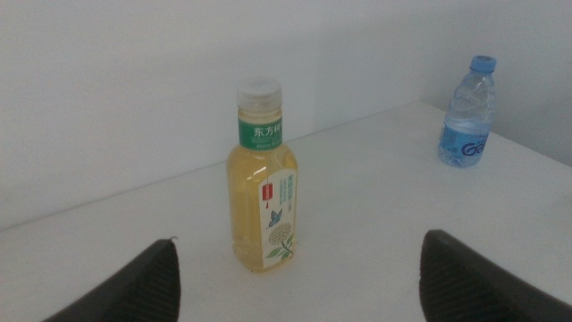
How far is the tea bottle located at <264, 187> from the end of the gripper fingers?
25.8 cm.
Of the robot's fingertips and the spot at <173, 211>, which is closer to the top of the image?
The spot at <173, 211>.
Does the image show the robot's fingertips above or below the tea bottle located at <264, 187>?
Below.
